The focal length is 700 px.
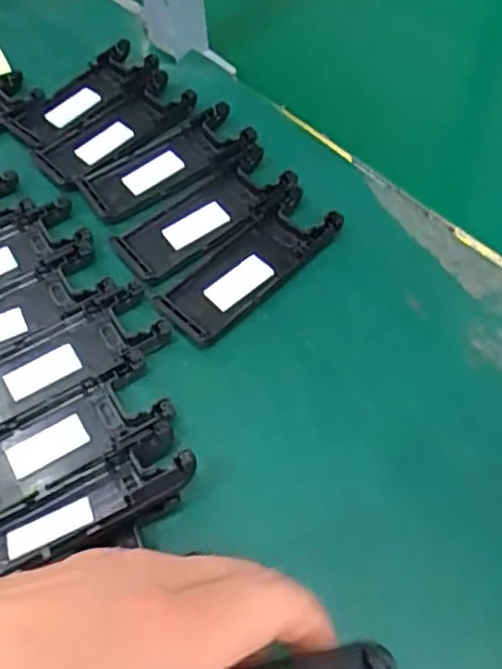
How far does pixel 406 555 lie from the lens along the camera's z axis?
29.8 centimetres

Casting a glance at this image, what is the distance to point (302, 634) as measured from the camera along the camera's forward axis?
20.9 centimetres

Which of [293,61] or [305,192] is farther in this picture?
[293,61]

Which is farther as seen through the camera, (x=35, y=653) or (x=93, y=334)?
(x=93, y=334)

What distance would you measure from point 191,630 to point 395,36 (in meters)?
0.658

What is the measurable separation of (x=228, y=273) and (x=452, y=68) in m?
0.529

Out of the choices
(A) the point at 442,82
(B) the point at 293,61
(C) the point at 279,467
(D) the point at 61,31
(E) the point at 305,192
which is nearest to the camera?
(C) the point at 279,467

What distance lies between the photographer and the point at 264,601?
7.77 inches

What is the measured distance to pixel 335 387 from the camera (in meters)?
0.330

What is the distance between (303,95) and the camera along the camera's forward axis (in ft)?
2.393

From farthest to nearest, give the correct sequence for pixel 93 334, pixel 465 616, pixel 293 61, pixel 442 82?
pixel 442 82 → pixel 293 61 → pixel 93 334 → pixel 465 616

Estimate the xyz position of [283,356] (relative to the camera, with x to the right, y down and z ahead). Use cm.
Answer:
(1.6, 1.0, 34.0)

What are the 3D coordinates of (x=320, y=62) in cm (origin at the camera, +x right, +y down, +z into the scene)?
(7.0, -27.4, 69.3)

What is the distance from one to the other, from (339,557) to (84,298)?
0.172 metres

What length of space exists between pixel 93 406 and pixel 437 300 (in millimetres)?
176

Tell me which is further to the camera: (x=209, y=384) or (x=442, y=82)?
(x=442, y=82)

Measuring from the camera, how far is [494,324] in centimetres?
34.7

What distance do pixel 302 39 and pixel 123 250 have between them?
0.388 metres

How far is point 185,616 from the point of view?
0.611 ft

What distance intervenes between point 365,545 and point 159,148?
0.253m

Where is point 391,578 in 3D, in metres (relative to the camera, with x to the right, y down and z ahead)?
(0.057, 0.099, 0.294)

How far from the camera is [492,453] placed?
0.313m

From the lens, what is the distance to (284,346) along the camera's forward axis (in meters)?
0.342
